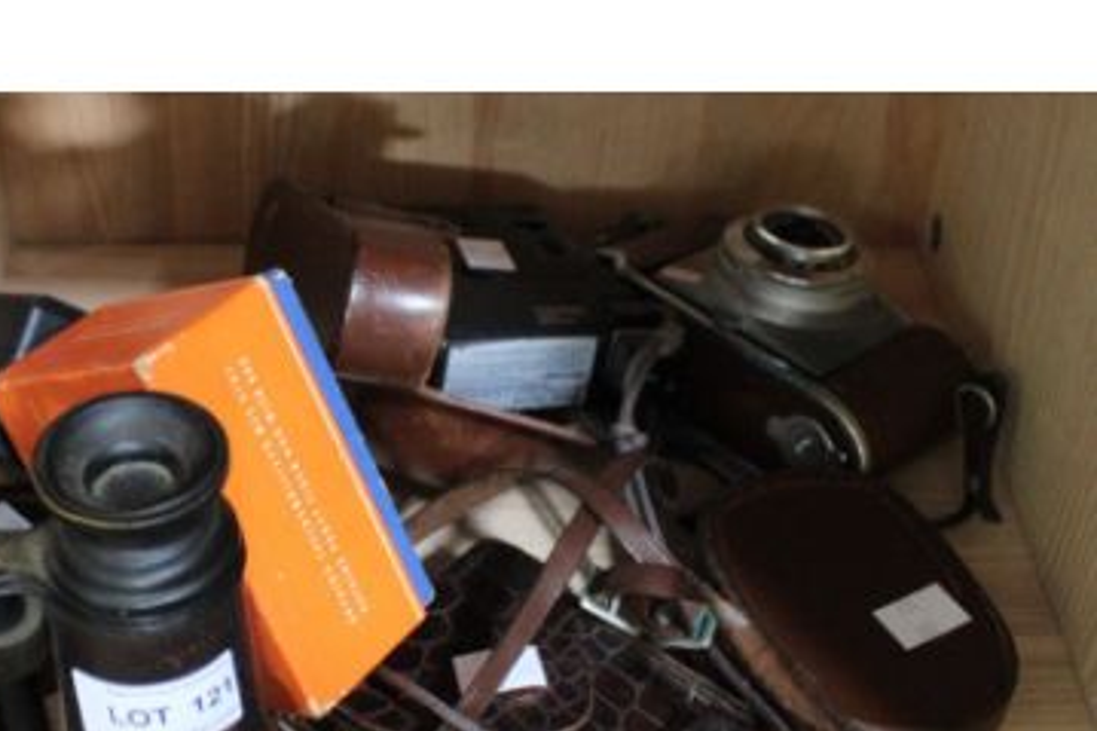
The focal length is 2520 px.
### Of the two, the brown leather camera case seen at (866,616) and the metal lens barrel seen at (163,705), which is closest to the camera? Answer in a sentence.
Between the brown leather camera case seen at (866,616) and the metal lens barrel seen at (163,705), the one more in the foreground is the metal lens barrel.

